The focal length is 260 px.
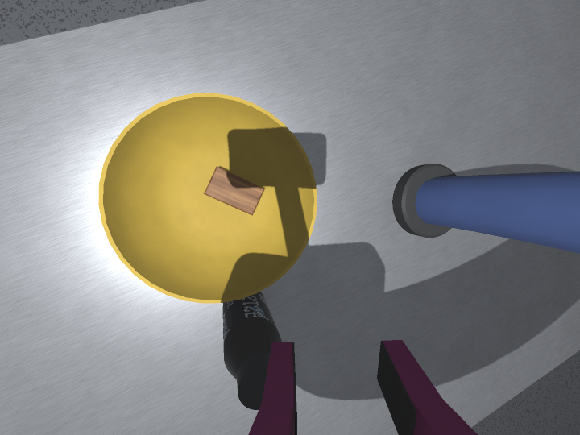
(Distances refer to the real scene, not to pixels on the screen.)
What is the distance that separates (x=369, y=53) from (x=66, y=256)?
1.226 feet

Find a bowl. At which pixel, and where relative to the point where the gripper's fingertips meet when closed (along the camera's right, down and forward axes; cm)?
(192, 224), offset (-11.7, -5.5, 15.0)

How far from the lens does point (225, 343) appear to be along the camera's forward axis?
201mm

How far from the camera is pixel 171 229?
25.3cm

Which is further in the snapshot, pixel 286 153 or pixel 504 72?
pixel 504 72

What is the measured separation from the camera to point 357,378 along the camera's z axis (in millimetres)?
335

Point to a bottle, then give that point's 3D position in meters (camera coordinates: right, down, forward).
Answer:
(249, 345), at (-0.029, 0.091, 0.186)

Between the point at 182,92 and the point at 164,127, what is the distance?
2.18 inches

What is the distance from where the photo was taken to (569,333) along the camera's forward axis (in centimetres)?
43.3

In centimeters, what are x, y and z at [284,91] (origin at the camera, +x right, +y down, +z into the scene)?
(-0.6, -13.3, 27.8)

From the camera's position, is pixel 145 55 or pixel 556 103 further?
pixel 556 103

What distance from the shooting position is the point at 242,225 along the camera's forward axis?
10.85 inches

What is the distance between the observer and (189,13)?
9.79 inches

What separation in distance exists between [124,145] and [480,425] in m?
2.232

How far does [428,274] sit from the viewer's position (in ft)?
1.142

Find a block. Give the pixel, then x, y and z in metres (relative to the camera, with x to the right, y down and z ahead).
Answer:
(234, 191), at (-0.053, -0.025, 0.248)

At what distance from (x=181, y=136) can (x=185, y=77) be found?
0.064 meters

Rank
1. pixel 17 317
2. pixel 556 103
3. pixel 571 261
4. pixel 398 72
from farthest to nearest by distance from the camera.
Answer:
1. pixel 571 261
2. pixel 556 103
3. pixel 398 72
4. pixel 17 317

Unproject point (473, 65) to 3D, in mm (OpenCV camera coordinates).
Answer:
(234, -194, 335)

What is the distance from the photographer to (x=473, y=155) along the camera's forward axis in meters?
0.349
